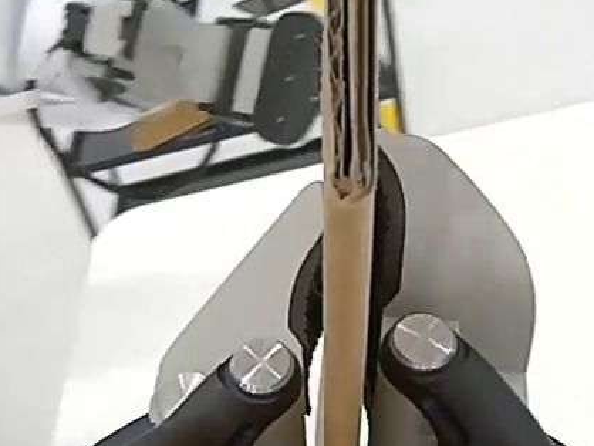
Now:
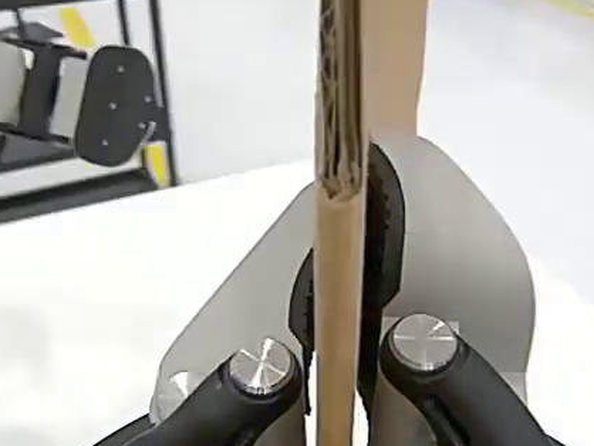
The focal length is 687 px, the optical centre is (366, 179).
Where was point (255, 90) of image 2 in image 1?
[490, 40]
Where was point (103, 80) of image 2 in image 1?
[282, 51]
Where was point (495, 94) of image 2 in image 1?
out of view
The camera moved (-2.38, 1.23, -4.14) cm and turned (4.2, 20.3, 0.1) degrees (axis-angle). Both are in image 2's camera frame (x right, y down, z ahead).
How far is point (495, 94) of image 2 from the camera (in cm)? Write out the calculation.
Same point in image 1: out of view, so can't triangulate
Depth ≈ 248.9 cm
